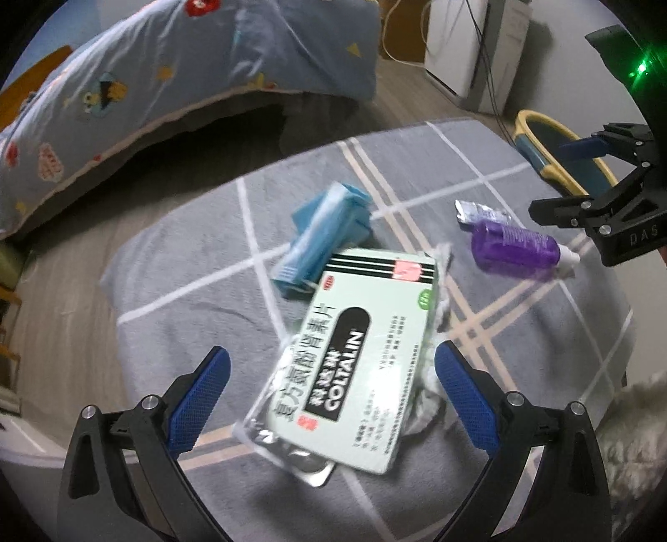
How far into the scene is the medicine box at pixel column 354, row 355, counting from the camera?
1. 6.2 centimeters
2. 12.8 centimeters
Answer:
2.
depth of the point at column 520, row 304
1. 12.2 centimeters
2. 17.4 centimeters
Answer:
2.
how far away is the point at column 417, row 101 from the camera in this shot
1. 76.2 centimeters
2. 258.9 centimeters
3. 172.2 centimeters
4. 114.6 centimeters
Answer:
1.
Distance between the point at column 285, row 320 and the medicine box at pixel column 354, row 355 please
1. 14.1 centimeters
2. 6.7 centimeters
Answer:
2.
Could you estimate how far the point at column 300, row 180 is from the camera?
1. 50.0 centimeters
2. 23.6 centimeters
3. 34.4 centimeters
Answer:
2.
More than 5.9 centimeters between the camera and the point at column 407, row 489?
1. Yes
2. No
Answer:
1.
